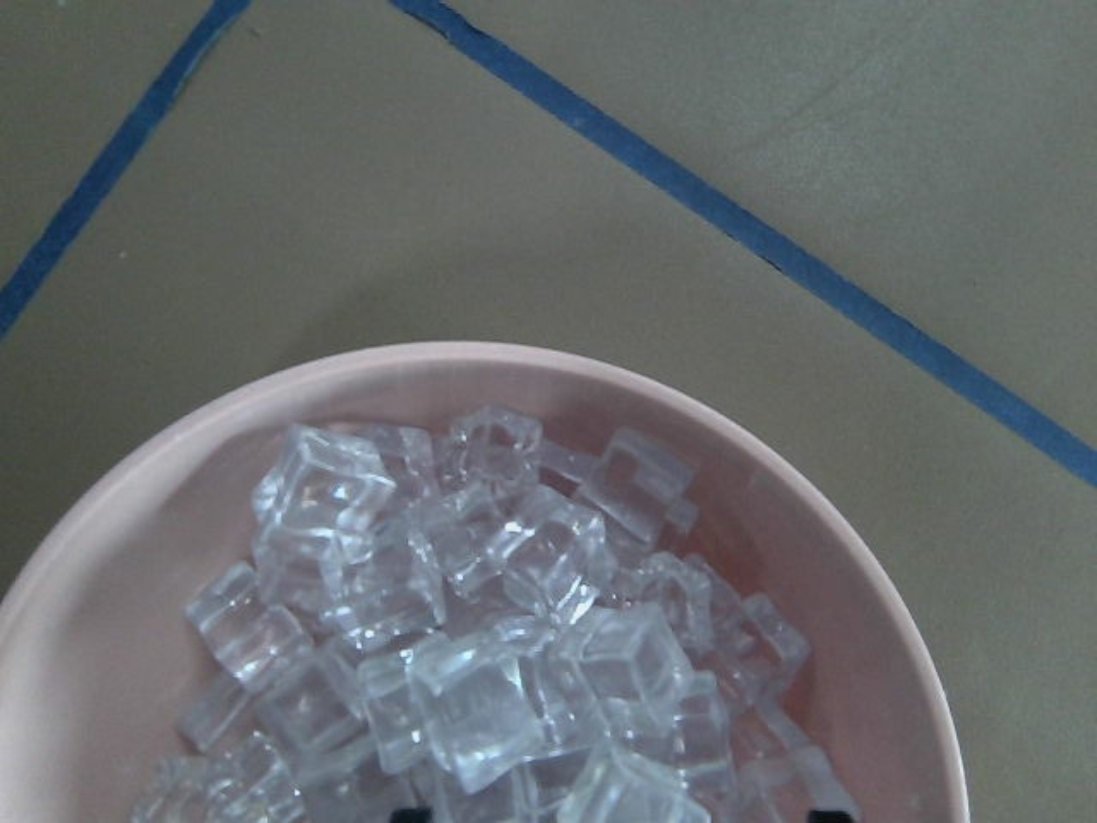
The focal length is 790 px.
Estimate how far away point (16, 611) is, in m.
0.154
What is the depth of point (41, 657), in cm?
16.7
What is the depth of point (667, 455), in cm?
19.0
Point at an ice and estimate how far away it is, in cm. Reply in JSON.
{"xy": [252, 638], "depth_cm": 20.7}
